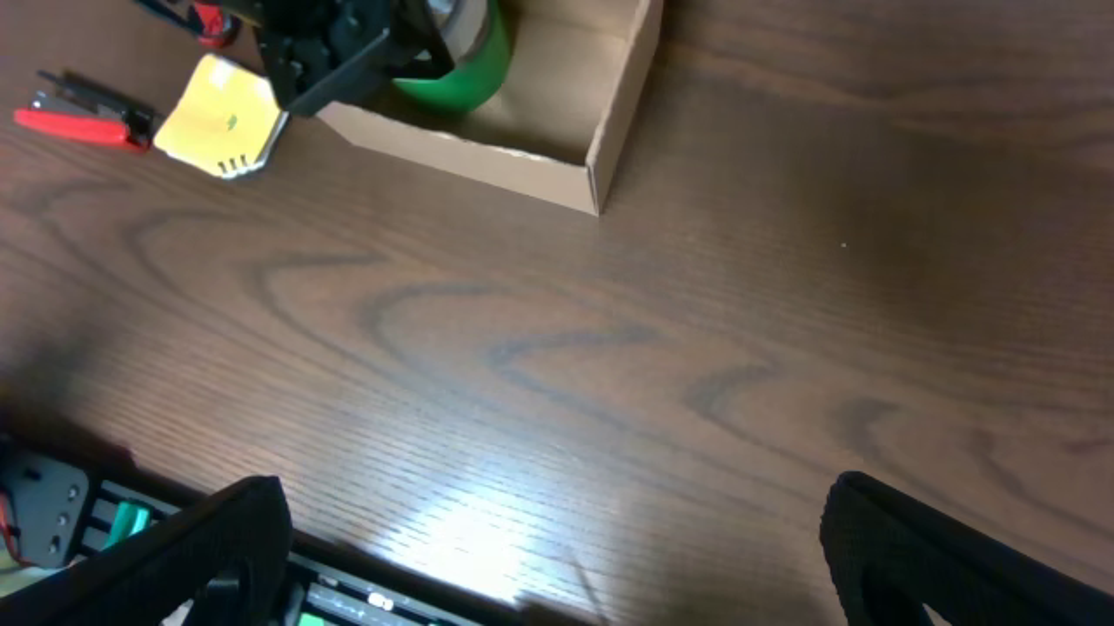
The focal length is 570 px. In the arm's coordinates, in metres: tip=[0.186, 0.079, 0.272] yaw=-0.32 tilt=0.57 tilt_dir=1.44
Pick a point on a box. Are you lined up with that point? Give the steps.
Box: pixel (519, 124)
Going straight down, the gripper lands at: (604, 418)
Gap right in the image ≈ -0.059 m
Gap up in the image ≈ 0.206 m
Image right, in the arm's axes = (cos(yaw), sin(yaw)) = (cos(-0.32), sin(-0.32)) = (0.949, -0.315)
Image up, in the arm's axes = (-sin(yaw), cos(yaw)) = (0.315, 0.949)
Move = gap right · image right + gap up · image up = -0.059 · (0.949, -0.315) + 0.206 · (0.315, 0.949) = (0.009, 0.214) m
Goal = tip + move = (0.186, 0.079) + (0.009, 0.214) = (0.195, 0.293) m
Distance to move = √(0.009² + 0.214²) = 0.214 m
Lined up (within 0.02 m)? 0.214 ≥ 0.02, so no
